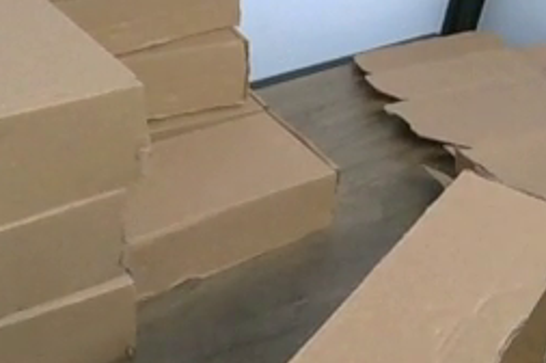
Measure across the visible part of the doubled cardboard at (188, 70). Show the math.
Real size ≈ 5.6 cm
Opposite edges: (181, 39), (198, 111)
Size in pixels = √((198 - 181)² + (111 - 39)²) = 74 px
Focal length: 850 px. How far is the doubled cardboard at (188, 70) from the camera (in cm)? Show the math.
Depth = focal length · real size / size in pixels = 850 · 5.6 / 74 = 64.3 cm
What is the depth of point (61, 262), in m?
0.453
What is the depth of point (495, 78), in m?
0.846
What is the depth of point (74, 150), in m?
0.416
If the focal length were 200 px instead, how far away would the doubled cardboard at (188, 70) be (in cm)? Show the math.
Depth = focal length · real size / size in pixels = 200 · 5.6 / 74 = 15.1 cm
